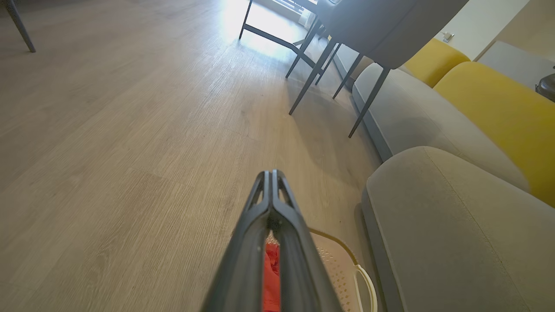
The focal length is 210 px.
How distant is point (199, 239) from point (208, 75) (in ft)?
2.852

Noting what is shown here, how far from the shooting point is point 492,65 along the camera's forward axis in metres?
1.792

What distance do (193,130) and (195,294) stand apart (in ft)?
1.748

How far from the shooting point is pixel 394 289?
52.1 centimetres

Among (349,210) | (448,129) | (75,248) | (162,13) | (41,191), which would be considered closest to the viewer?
(75,248)

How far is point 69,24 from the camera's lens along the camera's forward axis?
955 mm

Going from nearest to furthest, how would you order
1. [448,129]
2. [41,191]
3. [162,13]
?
[41,191]
[448,129]
[162,13]

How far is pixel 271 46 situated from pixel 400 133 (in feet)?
4.568

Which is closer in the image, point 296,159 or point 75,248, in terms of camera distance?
point 75,248

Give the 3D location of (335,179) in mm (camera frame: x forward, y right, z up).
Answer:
(902, 253, -135)

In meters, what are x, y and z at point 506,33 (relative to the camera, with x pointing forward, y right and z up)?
(1.771, 2.083, 1.039)

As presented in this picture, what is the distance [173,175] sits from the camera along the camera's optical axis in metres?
0.617

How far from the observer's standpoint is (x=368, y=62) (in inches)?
69.89

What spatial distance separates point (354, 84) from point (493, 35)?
4.750 feet

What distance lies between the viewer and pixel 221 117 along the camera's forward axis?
906 mm

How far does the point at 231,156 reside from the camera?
0.762 meters

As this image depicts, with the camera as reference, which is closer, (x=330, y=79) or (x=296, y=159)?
(x=296, y=159)

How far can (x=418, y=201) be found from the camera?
55.2cm

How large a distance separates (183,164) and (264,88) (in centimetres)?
76.2

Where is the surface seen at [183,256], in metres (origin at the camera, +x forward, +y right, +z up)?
(0.472, -0.209, -0.246)

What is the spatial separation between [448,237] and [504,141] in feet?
3.983

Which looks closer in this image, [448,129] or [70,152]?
[70,152]

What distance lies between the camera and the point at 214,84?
107.7cm
